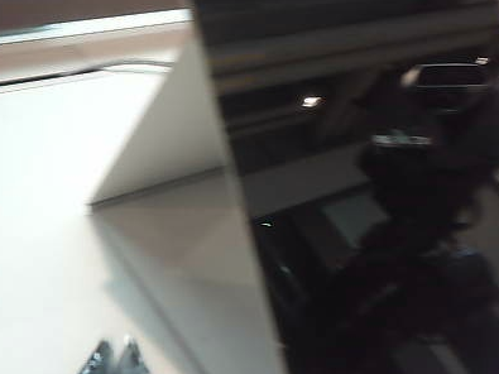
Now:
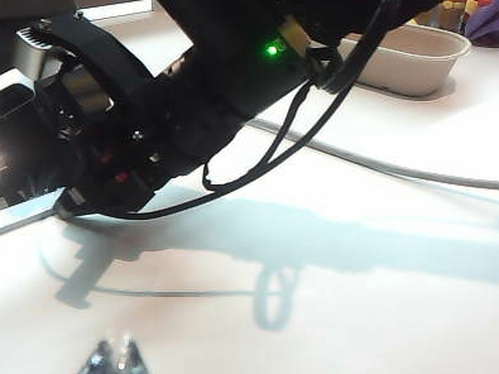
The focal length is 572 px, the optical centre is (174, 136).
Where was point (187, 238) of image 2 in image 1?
hidden
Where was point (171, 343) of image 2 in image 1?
hidden
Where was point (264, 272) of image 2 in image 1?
hidden
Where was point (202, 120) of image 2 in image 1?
moved
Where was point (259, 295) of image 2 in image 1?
hidden
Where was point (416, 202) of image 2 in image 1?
out of view
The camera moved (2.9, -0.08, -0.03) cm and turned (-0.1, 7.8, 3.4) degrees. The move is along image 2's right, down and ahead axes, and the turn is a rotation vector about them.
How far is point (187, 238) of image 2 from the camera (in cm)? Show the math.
In image 1: hidden, so can't triangulate
Estimated depth ≈ 38.4 cm
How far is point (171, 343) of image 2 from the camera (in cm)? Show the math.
In image 1: hidden, so can't triangulate
Estimated depth ≈ 30.4 cm
